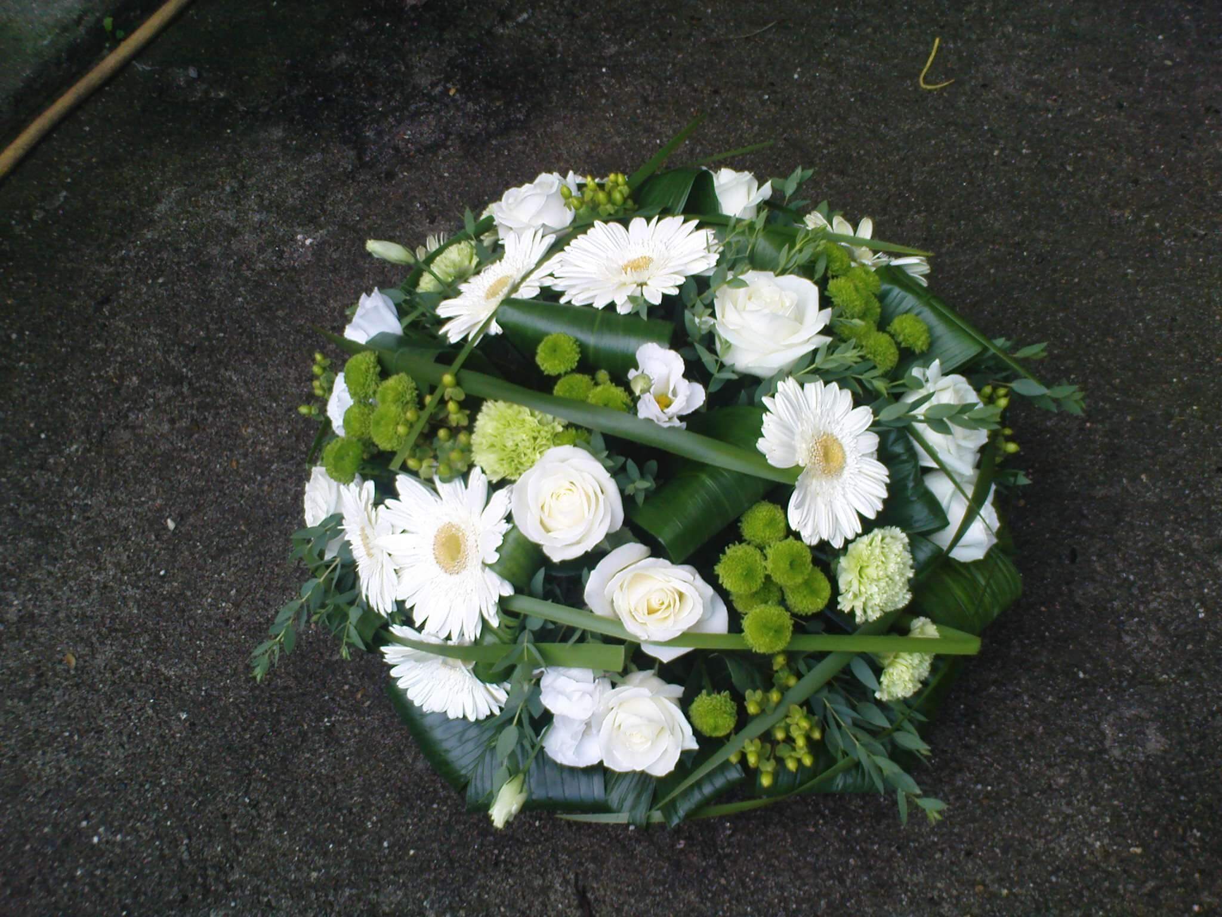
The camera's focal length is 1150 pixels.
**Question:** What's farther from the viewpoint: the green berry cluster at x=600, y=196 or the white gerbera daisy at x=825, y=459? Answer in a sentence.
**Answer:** Of the pair the green berry cluster at x=600, y=196 and the white gerbera daisy at x=825, y=459, the one farther out is the green berry cluster.

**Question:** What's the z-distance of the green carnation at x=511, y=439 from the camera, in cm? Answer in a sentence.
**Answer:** The depth of the green carnation at x=511, y=439 is 65.1 cm.

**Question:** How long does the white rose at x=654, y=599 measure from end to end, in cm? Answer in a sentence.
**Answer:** The length of the white rose at x=654, y=599 is about 8.1 cm.

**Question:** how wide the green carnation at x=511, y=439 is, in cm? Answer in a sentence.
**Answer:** The estimated width of the green carnation at x=511, y=439 is 5.4 cm.

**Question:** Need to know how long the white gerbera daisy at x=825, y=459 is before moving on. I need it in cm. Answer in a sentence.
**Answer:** The real-world length of the white gerbera daisy at x=825, y=459 comes to approximately 9.5 cm.

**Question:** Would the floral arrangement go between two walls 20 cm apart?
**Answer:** no

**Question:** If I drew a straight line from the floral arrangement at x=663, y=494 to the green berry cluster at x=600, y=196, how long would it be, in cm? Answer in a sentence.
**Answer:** Measured in 3D, the distance from the floral arrangement at x=663, y=494 to the green berry cluster at x=600, y=196 is 22.4 cm.

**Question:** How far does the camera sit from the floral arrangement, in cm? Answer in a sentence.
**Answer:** The photo places the floral arrangement at a depth of 66.0 cm.

